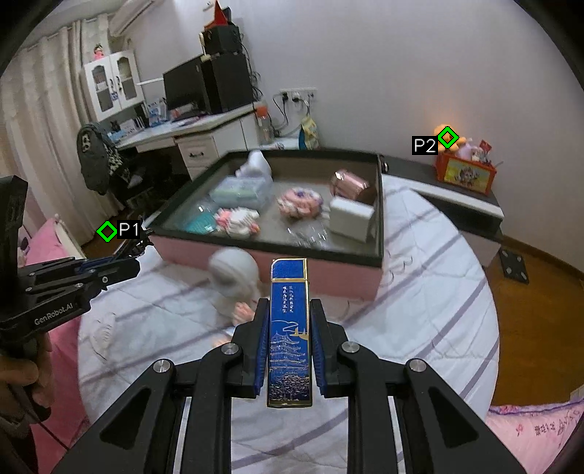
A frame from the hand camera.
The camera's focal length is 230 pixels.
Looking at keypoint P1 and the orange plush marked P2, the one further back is keypoint P1.
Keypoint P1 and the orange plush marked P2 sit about 281 centimetres from each other.
